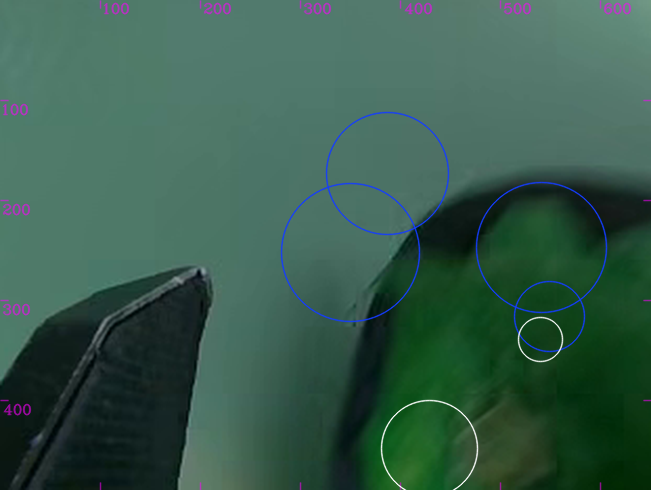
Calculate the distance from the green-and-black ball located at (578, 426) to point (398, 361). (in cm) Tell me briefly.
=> They're about 2.2 centimetres apart.
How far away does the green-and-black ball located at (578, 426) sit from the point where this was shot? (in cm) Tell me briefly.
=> It's about 8.3 centimetres away.
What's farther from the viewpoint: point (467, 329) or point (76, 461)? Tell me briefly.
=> Point (467, 329), it's more distant.
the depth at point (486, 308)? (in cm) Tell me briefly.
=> The camera is 9.0 centimetres from point (486, 308).
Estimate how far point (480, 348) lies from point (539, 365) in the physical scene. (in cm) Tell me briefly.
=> Estimated: 0.7 centimetres.
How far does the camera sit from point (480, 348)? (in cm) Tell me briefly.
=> That's 8.9 centimetres.
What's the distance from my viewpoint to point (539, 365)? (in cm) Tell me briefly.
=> Approximately 8.6 centimetres.
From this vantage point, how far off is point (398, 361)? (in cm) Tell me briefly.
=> Somewhere near 9.4 centimetres.
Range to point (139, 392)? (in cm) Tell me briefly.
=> Roughly 8.1 centimetres.
